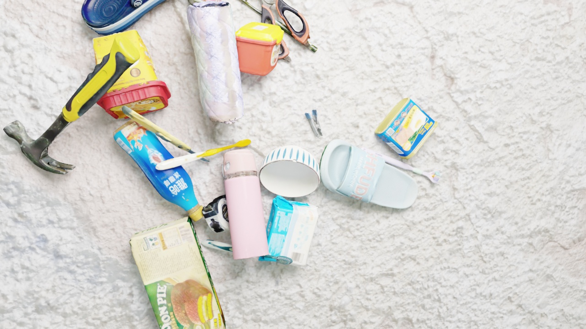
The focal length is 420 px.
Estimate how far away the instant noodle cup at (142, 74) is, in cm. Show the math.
Opposite edges: (126, 31), (126, 118)
Physical size parallel to the image plane ≈ 15.2 cm
Apparent size = 118 − 31 = 87 px
Distance = focal length × physical size ÷ apparent size = 420 × 15.2 ÷ 87 = 73.4 cm
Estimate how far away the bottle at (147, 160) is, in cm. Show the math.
Opposite edges: (124, 123), (201, 217)
Physical size parallel to the image plane ≈ 22.6 cm
Apparent size = √((201 − 124)² + (217 − 123)²) = 122 px
Distance = focal length × physical size ÷ apparent size = 420 × 22.6 ÷ 122 = 77.8 cm
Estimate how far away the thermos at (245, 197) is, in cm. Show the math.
Opposite edges: (236, 149), (250, 258)
Physical size parallel to the image plane ≈ 20.4 cm
Apparent size = √((250 − 236)² + (258 − 149)²) = 110 px
Distance = focal length × physical size ÷ apparent size = 420 × 20.4 ÷ 110 = 77.9 cm
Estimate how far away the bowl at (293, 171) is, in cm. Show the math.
Opposite edges: (258, 172), (319, 172)
Physical size parallel to the image plane ≈ 11.7 cm
Apparent size = 319 − 258 = 61 px
Distance = focal length × physical size ÷ apparent size = 420 × 11.7 ÷ 61 = 80.6 cm
